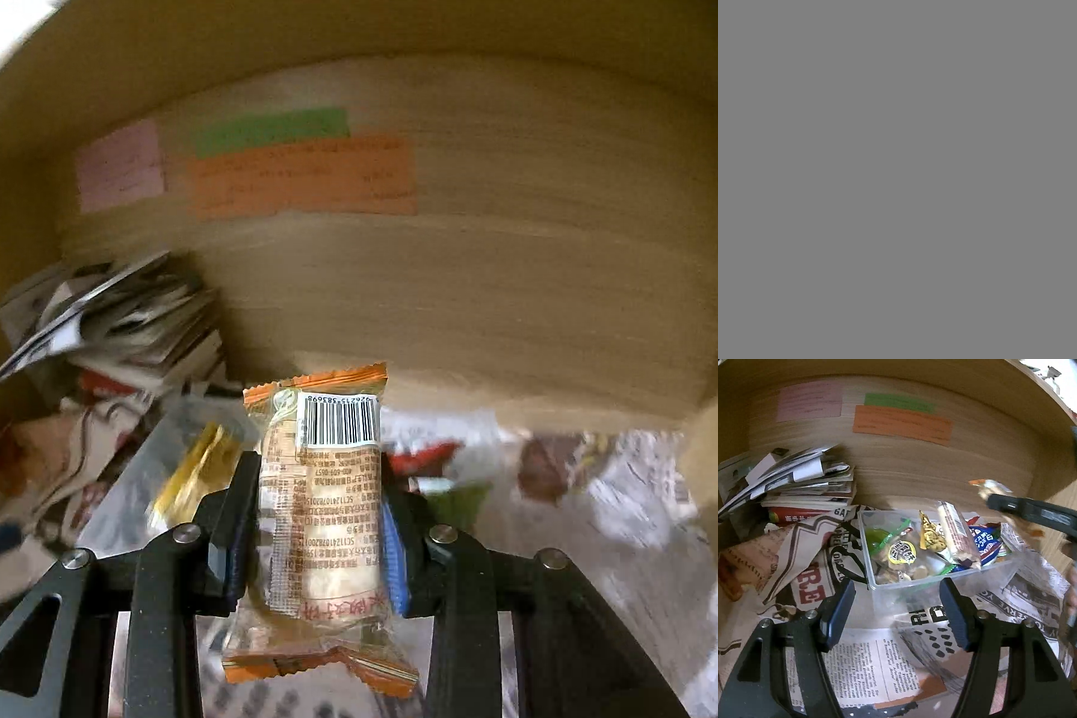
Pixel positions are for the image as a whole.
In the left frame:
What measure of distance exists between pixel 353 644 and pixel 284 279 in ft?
0.996

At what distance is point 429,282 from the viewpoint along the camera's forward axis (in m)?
0.299

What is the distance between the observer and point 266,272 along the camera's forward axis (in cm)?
33.0

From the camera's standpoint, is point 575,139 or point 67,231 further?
point 67,231

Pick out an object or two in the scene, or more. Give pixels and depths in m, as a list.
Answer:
- biscuit packet [322,505]: 0.090 m

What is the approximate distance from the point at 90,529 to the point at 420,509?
20.9cm

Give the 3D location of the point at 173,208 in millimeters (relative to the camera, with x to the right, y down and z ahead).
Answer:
(-177, -150, 313)

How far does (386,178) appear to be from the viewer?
262 mm

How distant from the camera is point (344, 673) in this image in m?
0.159

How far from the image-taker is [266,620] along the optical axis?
2.72 inches

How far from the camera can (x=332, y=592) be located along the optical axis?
0.075 meters

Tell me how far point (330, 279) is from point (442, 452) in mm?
177

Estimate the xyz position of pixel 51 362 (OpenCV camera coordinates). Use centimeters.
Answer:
(-38.6, -0.1, 35.5)

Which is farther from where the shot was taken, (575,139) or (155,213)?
(155,213)

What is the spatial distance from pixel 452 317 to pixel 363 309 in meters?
0.077

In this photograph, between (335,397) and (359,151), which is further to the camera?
(359,151)

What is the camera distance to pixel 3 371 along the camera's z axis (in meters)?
0.243

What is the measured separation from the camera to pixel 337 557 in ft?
0.264
